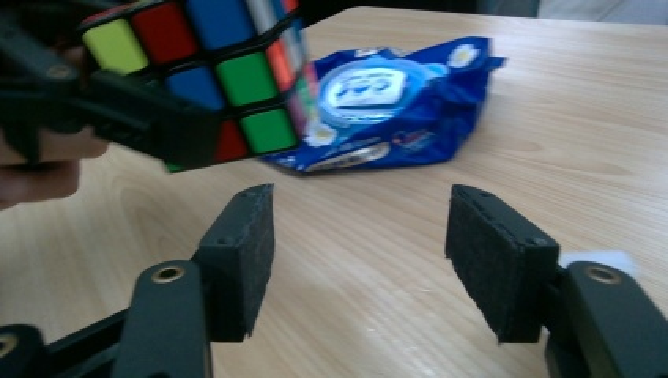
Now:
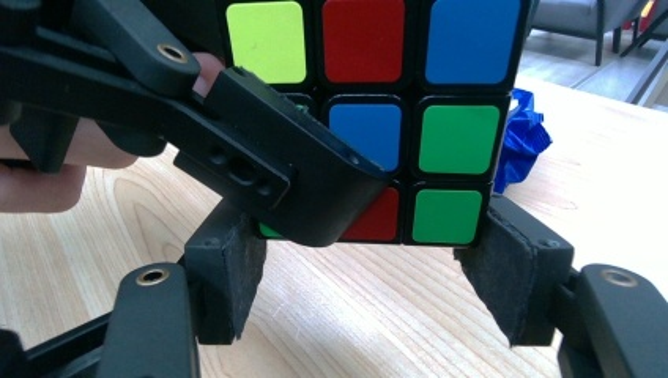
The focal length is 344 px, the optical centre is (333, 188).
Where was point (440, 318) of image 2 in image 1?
[385, 269]
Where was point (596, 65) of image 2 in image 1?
out of view
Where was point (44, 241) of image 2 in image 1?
[69, 248]
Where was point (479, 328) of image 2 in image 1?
[420, 273]
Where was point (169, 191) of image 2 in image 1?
[164, 192]
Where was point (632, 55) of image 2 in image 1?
out of view
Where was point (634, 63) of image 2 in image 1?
out of view
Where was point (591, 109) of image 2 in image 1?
[579, 39]
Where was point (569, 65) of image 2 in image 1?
out of view
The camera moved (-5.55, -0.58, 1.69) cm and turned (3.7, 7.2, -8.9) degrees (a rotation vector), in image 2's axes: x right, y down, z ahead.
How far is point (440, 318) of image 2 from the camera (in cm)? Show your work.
Same point in image 1: (385, 269)
Lens distortion: small
Corrected for the turn = (385, 269) rotated by (-3.7, -7.2, 8.9) degrees = (327, 296)
Parallax in x = 327 - 440 = -113 px
Pixels from centre = 327 - 333 = -6 px
Depth = (focal length × move right - pixels from centre × move ahead) / parallax = (344 × (-5.55) - (-6) × 1.69) / (-113) = (-1909.2 - (-10.14)) / (-113) = -1899.06 / (-113) = 16.8 cm
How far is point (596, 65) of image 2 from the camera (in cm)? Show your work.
Same point in image 1: out of view, so can't triangulate
Depth by eye ≈ 246.3 cm
